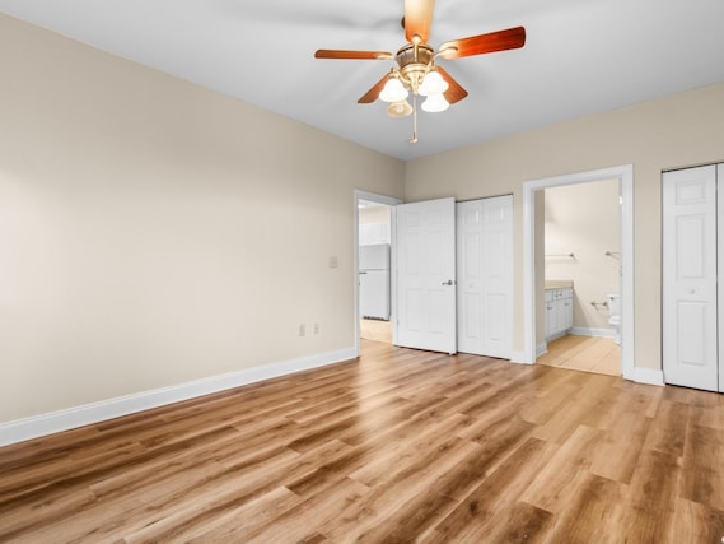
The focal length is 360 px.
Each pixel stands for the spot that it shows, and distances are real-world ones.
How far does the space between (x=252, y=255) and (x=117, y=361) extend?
1439mm

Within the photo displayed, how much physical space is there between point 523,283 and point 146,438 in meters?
3.99

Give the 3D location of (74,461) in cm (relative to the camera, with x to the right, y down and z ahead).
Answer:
(-166, 109, 202)

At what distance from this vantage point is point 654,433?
8.18 ft

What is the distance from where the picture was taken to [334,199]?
4376mm

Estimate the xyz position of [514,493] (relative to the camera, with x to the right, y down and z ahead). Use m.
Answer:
(0.74, 1.08, 1.79)

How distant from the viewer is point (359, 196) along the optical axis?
15.5 feet

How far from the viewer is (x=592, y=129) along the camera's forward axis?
392 centimetres

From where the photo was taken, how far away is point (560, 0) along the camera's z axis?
2252 mm

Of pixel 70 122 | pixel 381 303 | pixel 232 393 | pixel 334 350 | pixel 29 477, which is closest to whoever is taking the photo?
pixel 29 477

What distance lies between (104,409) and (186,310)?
0.91m

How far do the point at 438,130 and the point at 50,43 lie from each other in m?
3.54

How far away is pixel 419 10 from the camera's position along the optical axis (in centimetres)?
195

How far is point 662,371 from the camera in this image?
11.7ft

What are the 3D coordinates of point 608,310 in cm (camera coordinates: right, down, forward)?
(397, 62, 603)

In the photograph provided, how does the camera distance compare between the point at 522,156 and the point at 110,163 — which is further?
the point at 522,156

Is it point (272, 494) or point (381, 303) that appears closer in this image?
point (272, 494)

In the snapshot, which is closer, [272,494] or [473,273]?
[272,494]

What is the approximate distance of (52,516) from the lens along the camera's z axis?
1.56 metres

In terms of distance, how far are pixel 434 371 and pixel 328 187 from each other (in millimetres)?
2419

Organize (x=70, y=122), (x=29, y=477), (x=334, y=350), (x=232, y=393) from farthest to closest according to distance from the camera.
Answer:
(x=334, y=350) > (x=232, y=393) > (x=70, y=122) > (x=29, y=477)

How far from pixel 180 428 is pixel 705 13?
14.5ft

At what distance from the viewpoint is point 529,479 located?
192 centimetres
